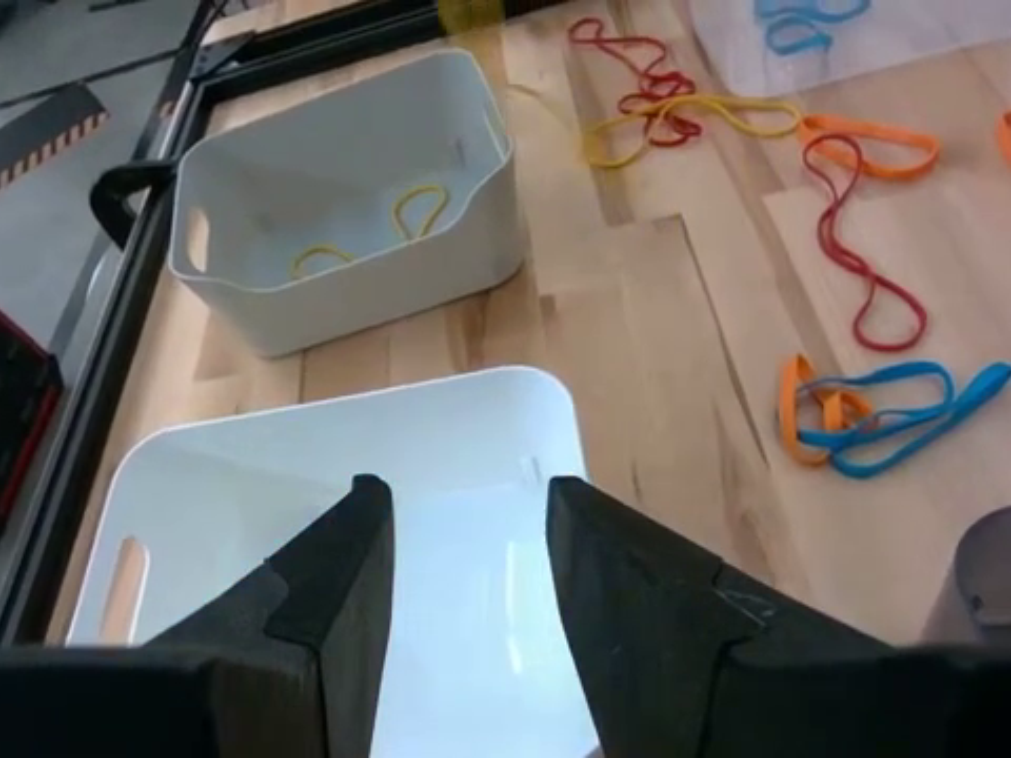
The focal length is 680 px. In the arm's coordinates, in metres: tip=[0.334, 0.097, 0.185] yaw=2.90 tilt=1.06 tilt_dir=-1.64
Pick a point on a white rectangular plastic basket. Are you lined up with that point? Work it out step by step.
White rectangular plastic basket: pixel (458, 527)
Spot straight below the gripper: (596, 750)
Error right in the image ≈ -0.046 m
Error up in the image ≈ 0.095 m
Image right, in the arm's axes = (cos(yaw), sin(yaw)) = (cos(2.90), sin(2.90)) = (-0.971, 0.239)
Image up, in the arm's axes = (-sin(yaw), cos(yaw)) = (-0.239, -0.971)
Move = error right × image right + error up × image up = -0.046 × (-0.971, 0.239) + 0.095 × (-0.239, -0.971) = (0.022, -0.103) m
Target = tip + move = (0.334, 0.097) + (0.022, -0.103) = (0.356, -0.006) m
Distance to move = √(0.022² + (-0.103)²) = 0.105 m
Lined up (within 0.02 m)? 0.105 ≥ 0.02, so no
